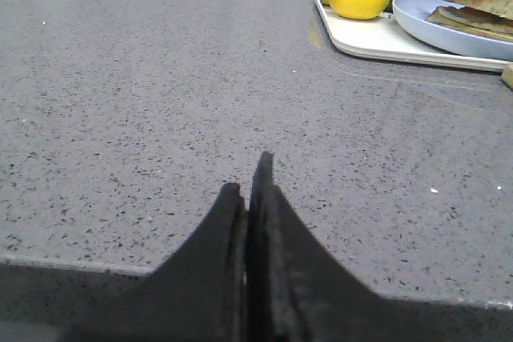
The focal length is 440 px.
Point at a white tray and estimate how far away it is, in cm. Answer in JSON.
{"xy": [378, 39], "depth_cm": 52.1}
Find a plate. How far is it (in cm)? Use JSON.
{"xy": [471, 48], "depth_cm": 46.3}
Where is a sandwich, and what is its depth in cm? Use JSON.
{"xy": [491, 14], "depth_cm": 50.7}
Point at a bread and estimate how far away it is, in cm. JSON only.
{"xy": [507, 7], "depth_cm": 47.8}
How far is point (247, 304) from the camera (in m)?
0.105
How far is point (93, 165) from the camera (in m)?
0.245
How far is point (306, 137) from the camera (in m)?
0.299
